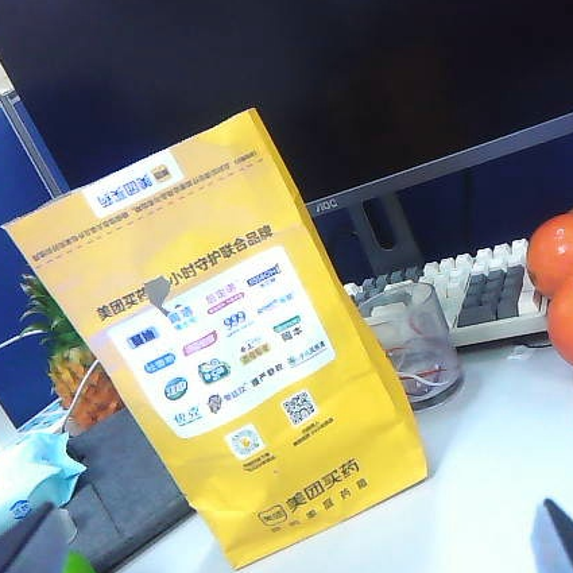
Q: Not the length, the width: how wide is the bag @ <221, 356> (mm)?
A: Looks like 153 mm.
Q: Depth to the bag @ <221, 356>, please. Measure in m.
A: 0.383 m from the camera.
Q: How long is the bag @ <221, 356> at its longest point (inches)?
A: It's 10.6 in long.
